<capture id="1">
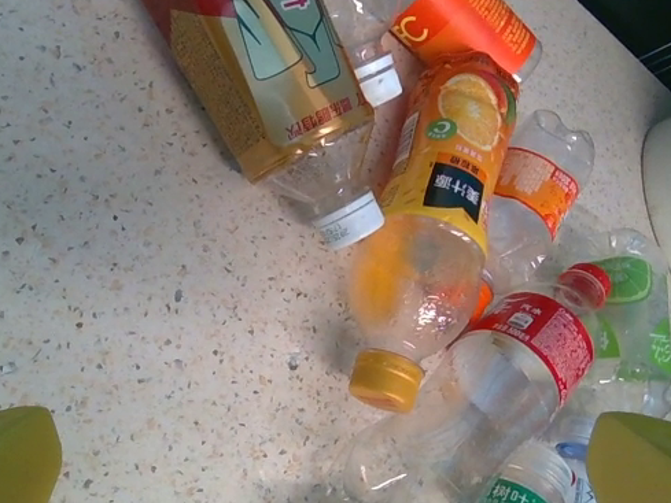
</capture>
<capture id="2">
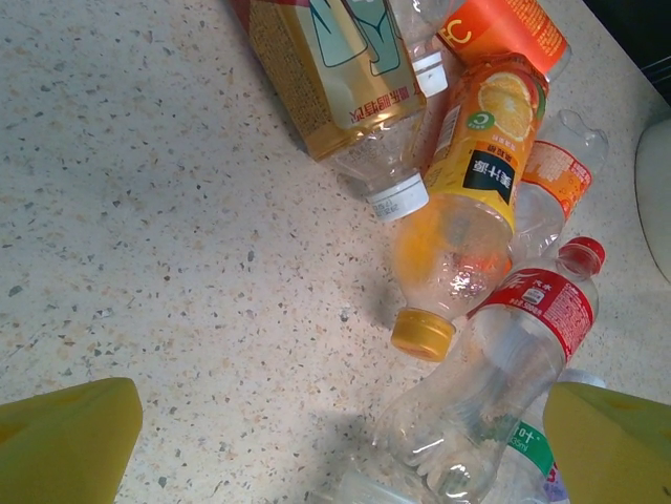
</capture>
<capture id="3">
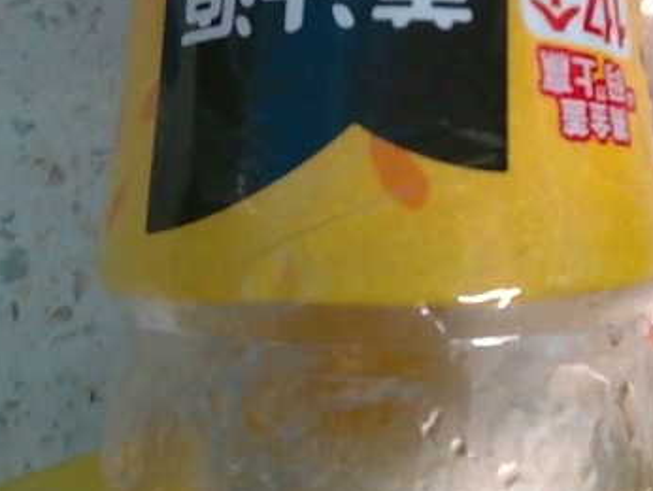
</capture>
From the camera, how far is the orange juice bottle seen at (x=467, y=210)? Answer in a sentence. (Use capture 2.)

The orange juice bottle seen at (x=467, y=210) sits about 216 millimeters away.

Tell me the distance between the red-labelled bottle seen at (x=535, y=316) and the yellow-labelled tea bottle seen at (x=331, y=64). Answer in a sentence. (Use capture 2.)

That's roughly 184 millimeters.

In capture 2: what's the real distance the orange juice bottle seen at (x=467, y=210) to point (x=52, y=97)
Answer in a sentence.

It's about 197 millimeters.

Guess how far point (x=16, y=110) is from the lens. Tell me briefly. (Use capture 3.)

Looks like 111 millimeters.

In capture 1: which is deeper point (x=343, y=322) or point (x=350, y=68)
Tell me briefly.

Point (x=343, y=322).

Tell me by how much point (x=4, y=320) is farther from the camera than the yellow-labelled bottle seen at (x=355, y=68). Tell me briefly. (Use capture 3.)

Close to 57 millimeters.

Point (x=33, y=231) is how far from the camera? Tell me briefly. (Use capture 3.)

Somewhere near 112 millimeters.

